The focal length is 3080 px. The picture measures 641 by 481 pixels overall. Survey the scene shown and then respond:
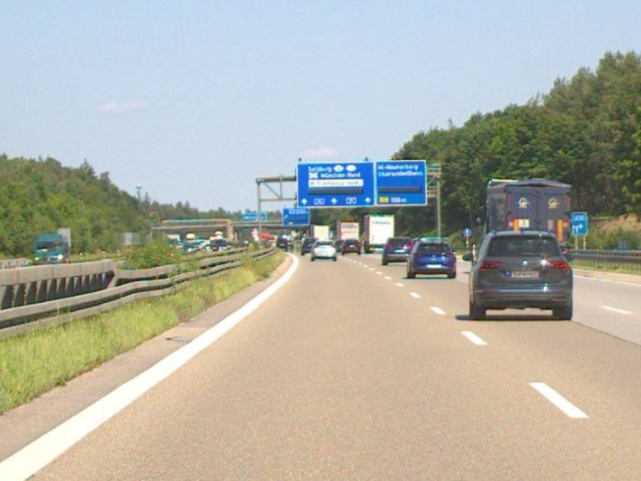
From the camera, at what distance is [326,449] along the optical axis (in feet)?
68.0

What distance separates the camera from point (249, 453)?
805 inches

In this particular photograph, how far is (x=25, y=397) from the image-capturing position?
1001 inches

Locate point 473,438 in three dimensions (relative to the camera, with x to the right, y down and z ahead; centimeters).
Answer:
(109, 140, 2192)

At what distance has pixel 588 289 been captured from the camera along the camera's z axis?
176ft

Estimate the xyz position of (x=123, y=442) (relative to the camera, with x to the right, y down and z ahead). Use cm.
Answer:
(-136, 139, 2133)

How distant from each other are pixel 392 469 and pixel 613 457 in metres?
1.93

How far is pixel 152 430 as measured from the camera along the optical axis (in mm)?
22704

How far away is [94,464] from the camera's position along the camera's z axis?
63.8ft

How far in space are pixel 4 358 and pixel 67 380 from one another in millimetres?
1297

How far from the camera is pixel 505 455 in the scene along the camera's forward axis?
20331 mm

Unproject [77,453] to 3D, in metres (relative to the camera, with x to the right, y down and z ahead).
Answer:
(-1.62, 1.41, 20.55)

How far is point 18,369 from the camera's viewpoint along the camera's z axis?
26.3 metres

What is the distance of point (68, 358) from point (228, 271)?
1374 inches

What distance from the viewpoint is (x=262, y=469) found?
61.8 ft
